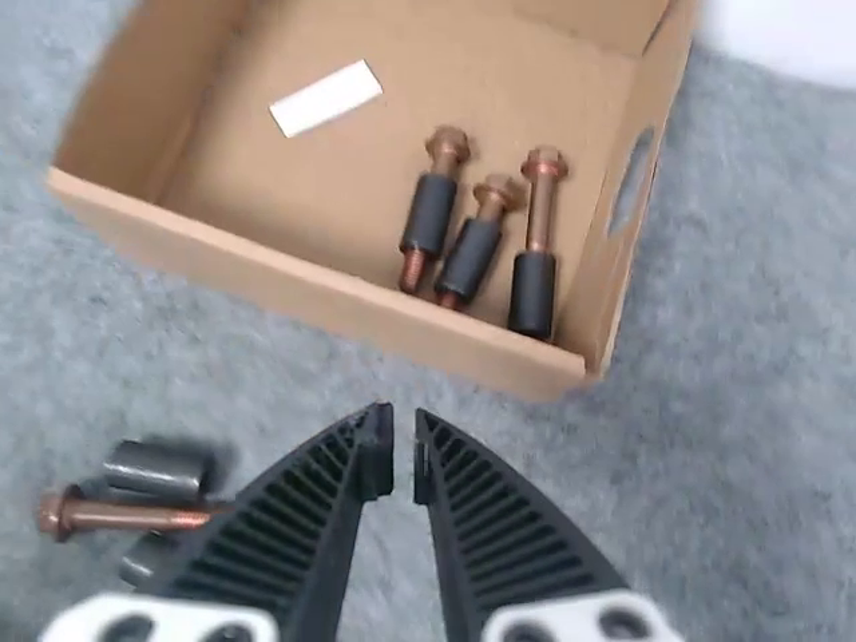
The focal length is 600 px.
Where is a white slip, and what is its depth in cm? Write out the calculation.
Pixel: (325, 99)
Edges: (277, 124), (374, 75)
Size in the image = √((374 - 277)² + (124 - 75)²) = 109 px
Actual size ≈ 5.1 cm
Distance from the camera = focal length × actual size / size in the image = 600 × 5.1 / 109 = 28.1 cm
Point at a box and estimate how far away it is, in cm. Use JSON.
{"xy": [309, 288], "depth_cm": 19.8}
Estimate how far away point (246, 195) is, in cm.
26.5
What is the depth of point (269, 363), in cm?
24.9
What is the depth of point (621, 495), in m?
0.24
